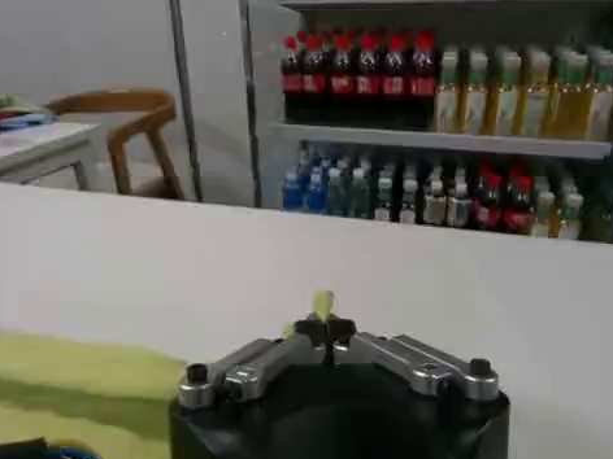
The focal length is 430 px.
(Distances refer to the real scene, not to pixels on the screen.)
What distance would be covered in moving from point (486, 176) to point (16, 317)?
1126 mm

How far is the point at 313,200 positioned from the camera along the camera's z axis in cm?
134.0

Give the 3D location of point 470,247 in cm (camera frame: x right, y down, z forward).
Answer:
(17.9, 1.9, 46.5)

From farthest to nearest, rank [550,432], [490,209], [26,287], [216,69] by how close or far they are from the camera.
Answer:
1. [216,69]
2. [490,209]
3. [26,287]
4. [550,432]

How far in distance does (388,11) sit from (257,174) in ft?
2.21

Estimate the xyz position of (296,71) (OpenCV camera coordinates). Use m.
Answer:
(-0.027, -0.444, 1.220)

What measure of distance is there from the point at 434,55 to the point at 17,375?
44.08 inches

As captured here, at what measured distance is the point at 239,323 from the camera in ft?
1.19

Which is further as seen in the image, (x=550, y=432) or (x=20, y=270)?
(x=20, y=270)

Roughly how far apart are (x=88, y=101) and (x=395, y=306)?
181.7cm

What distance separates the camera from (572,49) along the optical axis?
1062 mm

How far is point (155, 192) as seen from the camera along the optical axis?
1597 millimetres

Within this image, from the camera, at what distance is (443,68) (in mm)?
1101

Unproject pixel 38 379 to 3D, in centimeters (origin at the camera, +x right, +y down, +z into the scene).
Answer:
(-19.5, 10.9, 31.1)

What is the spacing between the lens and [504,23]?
4.260ft

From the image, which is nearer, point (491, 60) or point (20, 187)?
point (20, 187)

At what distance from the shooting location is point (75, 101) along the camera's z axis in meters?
1.78

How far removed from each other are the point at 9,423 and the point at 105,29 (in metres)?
2.12

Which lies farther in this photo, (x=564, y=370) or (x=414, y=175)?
(x=414, y=175)

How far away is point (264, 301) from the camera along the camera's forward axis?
38.9 cm

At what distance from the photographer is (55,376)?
1.026 feet

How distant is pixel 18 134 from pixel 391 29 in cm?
109.9

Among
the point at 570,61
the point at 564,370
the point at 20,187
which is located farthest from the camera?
the point at 570,61
